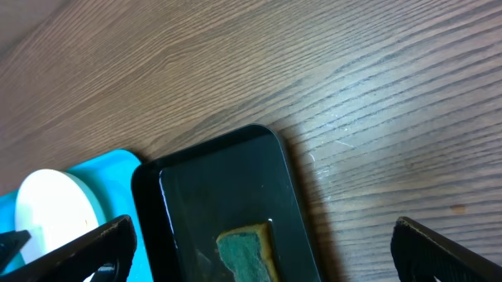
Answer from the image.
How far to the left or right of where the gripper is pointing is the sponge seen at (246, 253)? 1.5 centimeters left
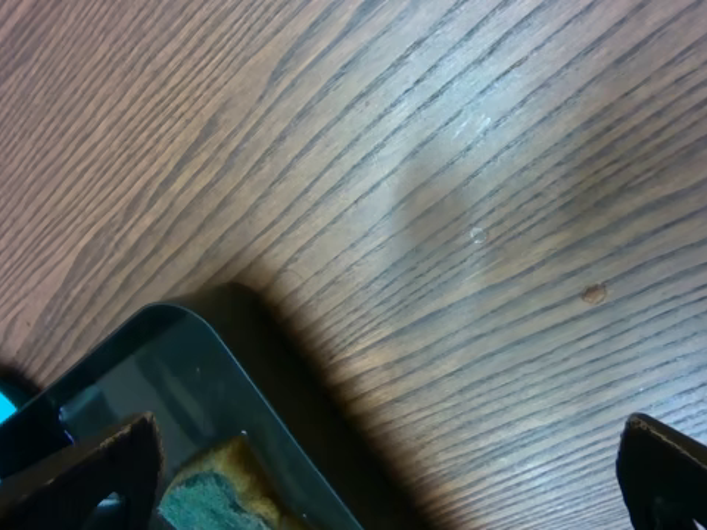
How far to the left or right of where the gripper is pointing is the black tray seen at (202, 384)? 9.7 centimeters left
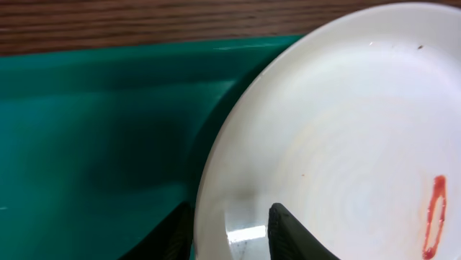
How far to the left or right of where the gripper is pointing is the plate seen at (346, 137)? 6.0 centimeters right
